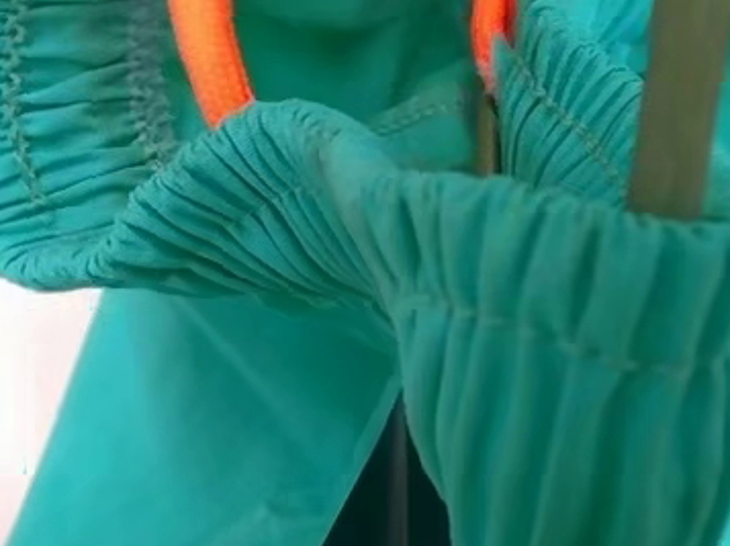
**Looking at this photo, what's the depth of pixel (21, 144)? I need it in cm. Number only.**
10.2

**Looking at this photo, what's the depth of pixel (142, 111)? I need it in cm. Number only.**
10.7

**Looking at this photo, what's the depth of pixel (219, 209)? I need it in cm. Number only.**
7.7

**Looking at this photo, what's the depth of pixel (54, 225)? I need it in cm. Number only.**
10.1

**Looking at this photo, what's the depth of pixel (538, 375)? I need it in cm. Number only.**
5.2

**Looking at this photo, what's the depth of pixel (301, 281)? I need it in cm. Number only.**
8.0

